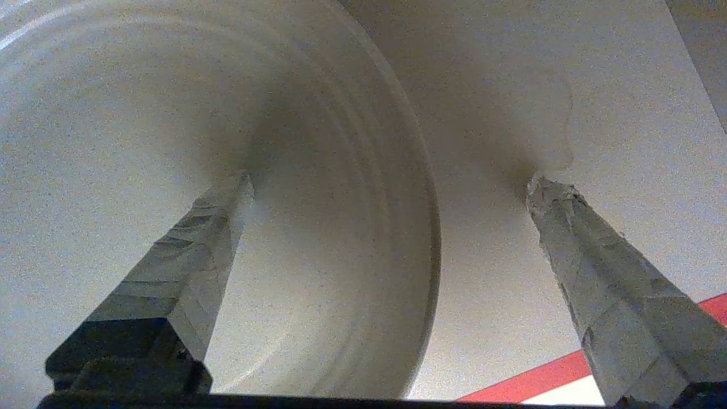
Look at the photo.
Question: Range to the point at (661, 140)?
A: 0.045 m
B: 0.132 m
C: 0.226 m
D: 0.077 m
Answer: B

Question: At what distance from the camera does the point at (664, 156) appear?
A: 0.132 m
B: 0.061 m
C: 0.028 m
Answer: A

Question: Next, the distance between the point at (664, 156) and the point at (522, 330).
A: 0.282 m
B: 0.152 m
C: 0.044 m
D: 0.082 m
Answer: D

